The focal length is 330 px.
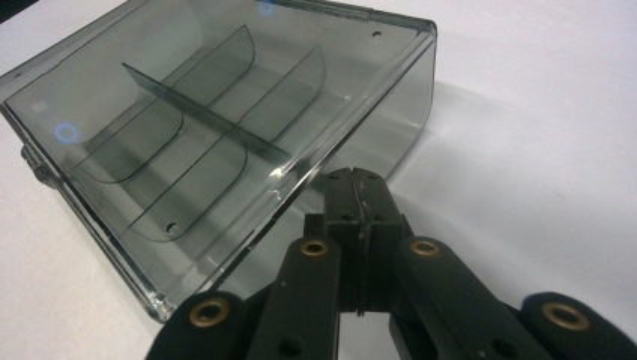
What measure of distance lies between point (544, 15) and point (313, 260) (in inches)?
7.89

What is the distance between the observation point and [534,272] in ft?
0.376

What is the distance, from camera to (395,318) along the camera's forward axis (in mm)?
75

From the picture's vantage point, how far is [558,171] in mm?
130

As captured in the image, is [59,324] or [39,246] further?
[39,246]

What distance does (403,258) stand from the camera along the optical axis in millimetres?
68

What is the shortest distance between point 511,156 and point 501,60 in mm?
62

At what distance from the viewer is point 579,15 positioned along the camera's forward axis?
17.3 cm

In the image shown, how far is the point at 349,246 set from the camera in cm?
7.9

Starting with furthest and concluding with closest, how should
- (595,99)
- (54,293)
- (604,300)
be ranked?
(54,293)
(595,99)
(604,300)

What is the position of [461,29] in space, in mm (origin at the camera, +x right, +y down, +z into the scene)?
(85, -89, 191)

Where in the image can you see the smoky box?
(217, 141)

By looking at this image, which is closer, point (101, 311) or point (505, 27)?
point (101, 311)

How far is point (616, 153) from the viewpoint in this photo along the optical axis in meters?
0.129

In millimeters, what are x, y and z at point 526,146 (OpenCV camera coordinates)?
(90, -14, 140)

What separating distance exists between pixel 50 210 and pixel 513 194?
253 mm

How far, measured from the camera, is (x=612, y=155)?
0.129 m

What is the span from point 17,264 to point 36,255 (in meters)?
0.012
